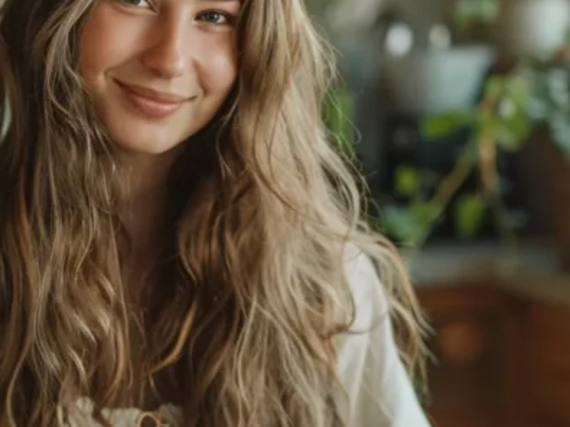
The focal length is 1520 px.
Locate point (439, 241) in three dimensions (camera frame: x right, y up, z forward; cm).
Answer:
(31, -6, 307)

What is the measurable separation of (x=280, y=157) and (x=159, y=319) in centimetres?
20

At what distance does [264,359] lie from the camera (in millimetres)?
1435

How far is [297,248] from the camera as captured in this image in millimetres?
1506

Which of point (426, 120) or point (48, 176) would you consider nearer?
point (48, 176)

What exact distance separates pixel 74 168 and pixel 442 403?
5.45ft

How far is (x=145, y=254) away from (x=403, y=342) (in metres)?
1.10

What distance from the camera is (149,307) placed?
1493 mm

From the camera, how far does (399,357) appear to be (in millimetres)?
1552

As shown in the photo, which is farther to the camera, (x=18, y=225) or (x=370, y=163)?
(x=370, y=163)

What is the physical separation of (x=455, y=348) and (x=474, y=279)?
0.13 m

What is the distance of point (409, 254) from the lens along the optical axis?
2.83 metres

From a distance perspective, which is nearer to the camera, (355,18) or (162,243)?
(162,243)

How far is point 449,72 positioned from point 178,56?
1843mm

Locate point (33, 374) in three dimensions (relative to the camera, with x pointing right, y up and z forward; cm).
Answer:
(-23, -15, 138)

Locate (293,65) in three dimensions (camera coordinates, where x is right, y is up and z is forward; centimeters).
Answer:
(1, 14, 144)

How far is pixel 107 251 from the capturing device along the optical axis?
144 centimetres

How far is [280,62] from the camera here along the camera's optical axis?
1.42 meters

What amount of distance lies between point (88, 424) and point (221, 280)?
19 cm

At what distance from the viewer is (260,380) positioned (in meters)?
1.42

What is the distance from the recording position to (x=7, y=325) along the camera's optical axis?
138cm
